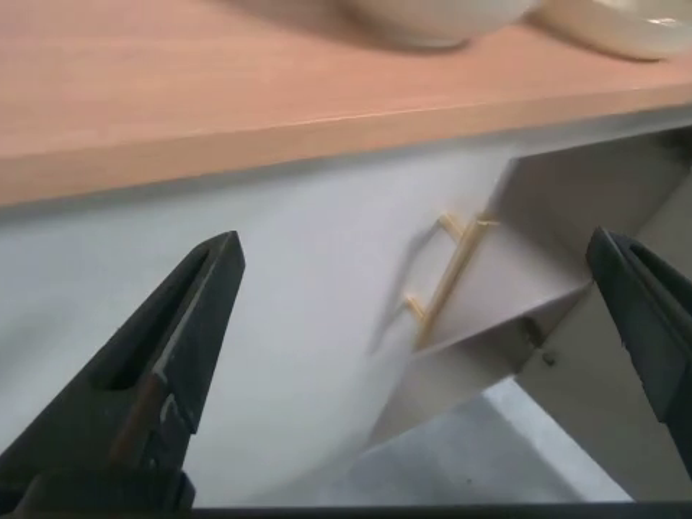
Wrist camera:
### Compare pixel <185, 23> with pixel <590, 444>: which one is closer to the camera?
Closer: pixel <185, 23>

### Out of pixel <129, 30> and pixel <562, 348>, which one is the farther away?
Pixel <562, 348> lies farther out.

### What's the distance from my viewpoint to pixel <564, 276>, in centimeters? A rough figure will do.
68 cm from the camera.

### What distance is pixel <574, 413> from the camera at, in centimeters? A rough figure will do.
83 cm, roughly.

